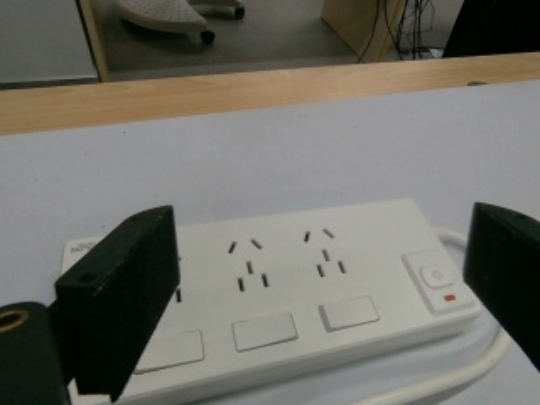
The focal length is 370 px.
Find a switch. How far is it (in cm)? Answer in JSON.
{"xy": [267, 331], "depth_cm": 17.3}
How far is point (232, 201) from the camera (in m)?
0.257
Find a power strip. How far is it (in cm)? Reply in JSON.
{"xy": [323, 287], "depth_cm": 19.3}
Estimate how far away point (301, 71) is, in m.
0.433
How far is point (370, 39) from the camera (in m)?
1.619
